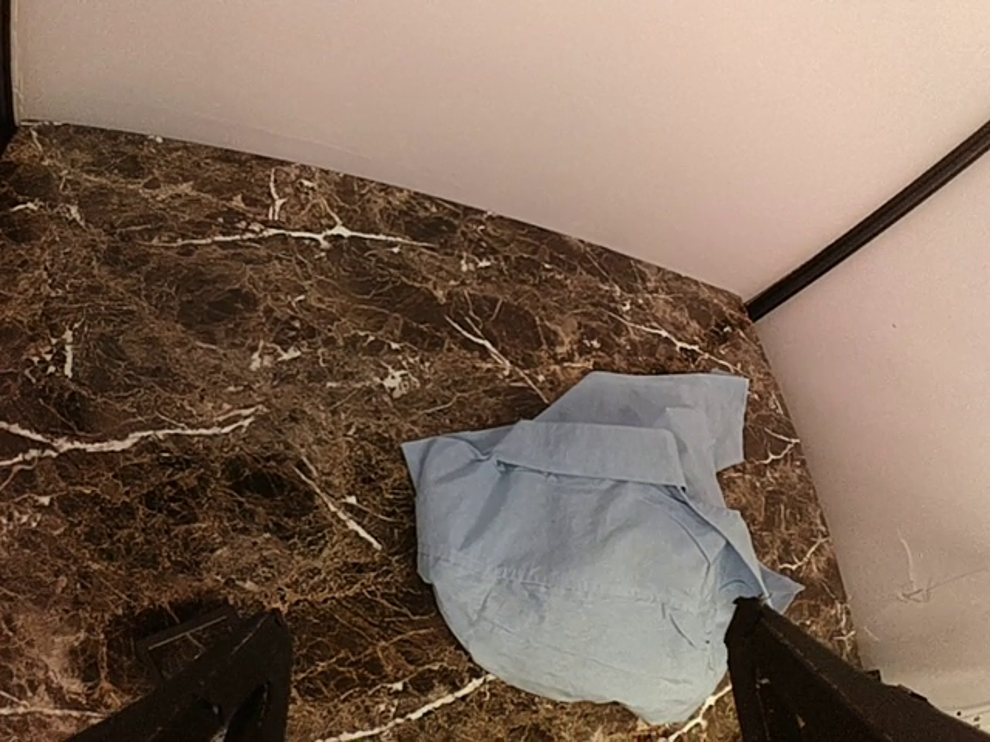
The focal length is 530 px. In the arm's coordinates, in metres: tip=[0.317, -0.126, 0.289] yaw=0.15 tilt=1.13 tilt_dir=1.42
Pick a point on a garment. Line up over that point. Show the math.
Garment: at (585, 555)
Where the gripper would land: (271, 669)
Gap right in the picture ~ 0.183 m
Gap up in the picture ~ 0.086 m
Picture right, in the arm's axes = (cos(yaw), sin(yaw)) = (cos(0.15), sin(0.15)) = (0.989, 0.149)
Picture up, in the arm's axes = (-sin(yaw), cos(yaw)) = (-0.149, 0.989)
Move = gap right * picture right + gap up * picture up = 0.183 * (0.989, 0.149) + 0.086 * (-0.149, 0.989) = (0.168, 0.112) m
Target = tip + move = (0.317, -0.126) + (0.168, 0.112) = (0.485, -0.014) m
Distance to move = sqrt(0.168**2 + 0.112**2) = 0.202 m
Lined up before the move (within 0.02 m)? 0.202 >= 0.02, so no
